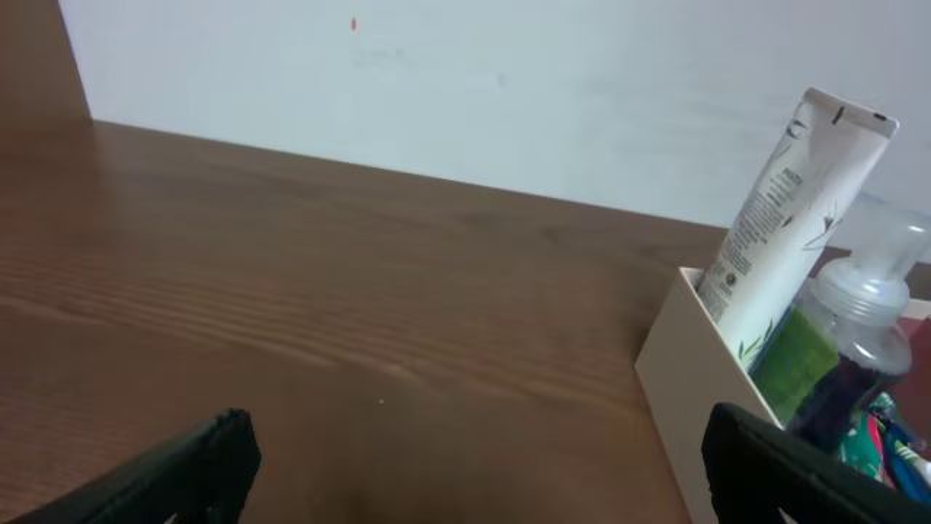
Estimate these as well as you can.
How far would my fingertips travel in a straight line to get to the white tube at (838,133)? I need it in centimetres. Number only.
24.1
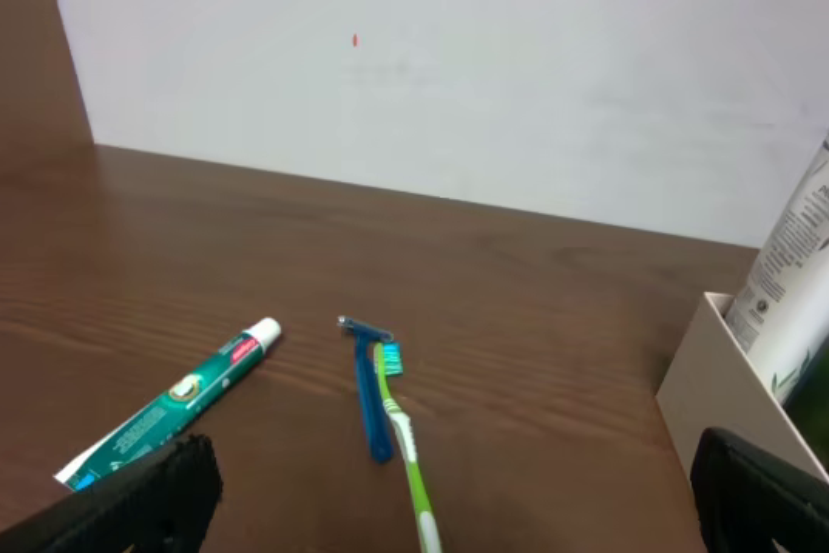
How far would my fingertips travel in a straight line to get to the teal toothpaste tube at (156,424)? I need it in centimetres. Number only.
24.7
